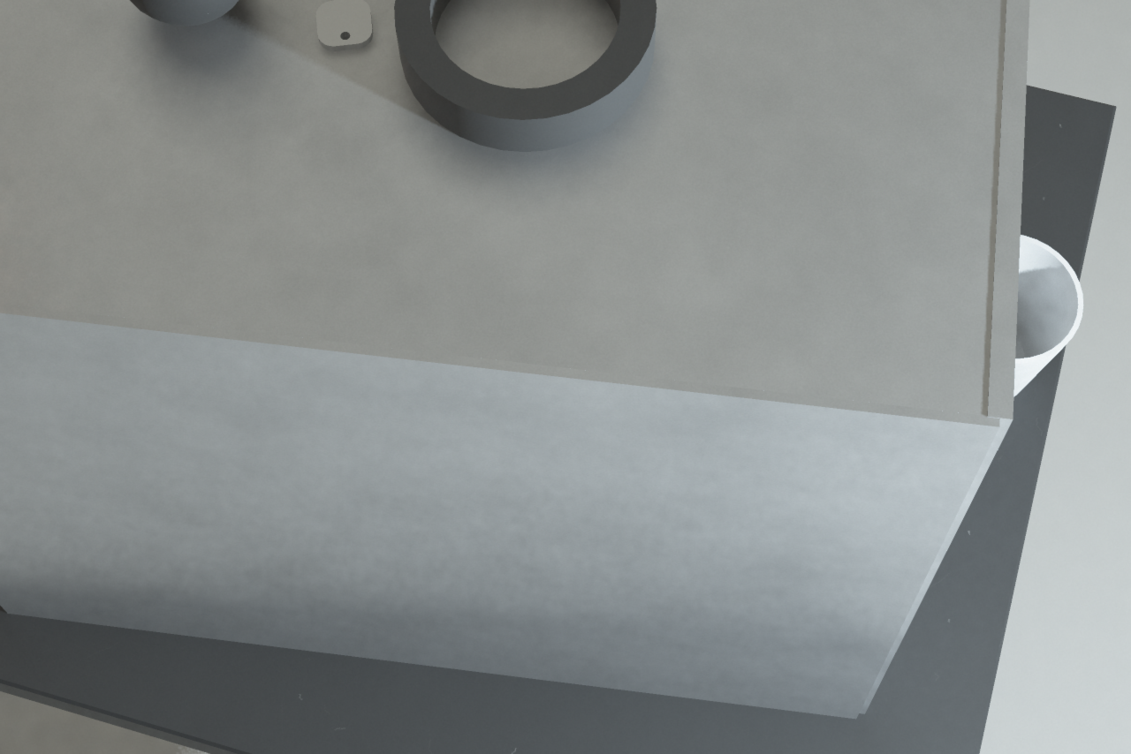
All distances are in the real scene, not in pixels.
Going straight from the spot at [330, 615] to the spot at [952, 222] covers 46 cm.
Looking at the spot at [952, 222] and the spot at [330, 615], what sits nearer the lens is the spot at [952, 222].
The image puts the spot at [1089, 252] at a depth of 206 cm.
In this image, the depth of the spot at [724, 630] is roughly 100 cm.
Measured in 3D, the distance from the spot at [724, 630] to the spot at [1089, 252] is 119 cm.
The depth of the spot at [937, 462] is 76 cm.
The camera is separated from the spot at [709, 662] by 105 cm.
